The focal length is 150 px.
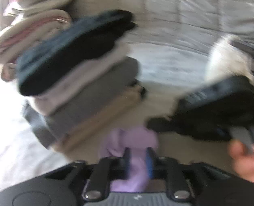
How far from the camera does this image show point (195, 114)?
5.77 inches

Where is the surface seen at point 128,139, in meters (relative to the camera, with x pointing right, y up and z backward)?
(0.001, -0.048, -0.193)

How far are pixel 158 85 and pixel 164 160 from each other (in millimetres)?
238

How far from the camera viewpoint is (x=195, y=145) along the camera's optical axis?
19.2cm

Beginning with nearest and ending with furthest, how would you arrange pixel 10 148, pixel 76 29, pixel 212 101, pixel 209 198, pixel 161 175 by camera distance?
pixel 209 198, pixel 161 175, pixel 212 101, pixel 76 29, pixel 10 148

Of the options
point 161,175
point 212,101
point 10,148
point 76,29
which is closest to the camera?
point 161,175

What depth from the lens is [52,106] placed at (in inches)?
6.96

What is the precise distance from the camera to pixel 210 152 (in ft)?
0.579

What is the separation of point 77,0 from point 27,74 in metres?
0.897

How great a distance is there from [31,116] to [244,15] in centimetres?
54.8

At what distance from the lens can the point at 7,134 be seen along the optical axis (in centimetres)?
27.6

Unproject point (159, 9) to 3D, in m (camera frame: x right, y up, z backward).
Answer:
(0.111, 0.346, -0.472)

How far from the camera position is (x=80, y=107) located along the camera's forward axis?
0.655ft

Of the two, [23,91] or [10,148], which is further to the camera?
[10,148]

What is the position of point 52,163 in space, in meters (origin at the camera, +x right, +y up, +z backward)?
(-0.120, -0.093, -0.206)

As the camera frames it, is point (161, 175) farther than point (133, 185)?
No

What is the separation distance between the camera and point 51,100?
0.174 m

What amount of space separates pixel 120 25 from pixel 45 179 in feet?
0.622

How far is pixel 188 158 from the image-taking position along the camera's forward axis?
0.178m

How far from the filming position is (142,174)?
0.140 m

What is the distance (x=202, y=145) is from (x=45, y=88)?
0.216m

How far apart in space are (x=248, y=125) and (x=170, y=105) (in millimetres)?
153

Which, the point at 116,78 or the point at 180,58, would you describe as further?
the point at 180,58
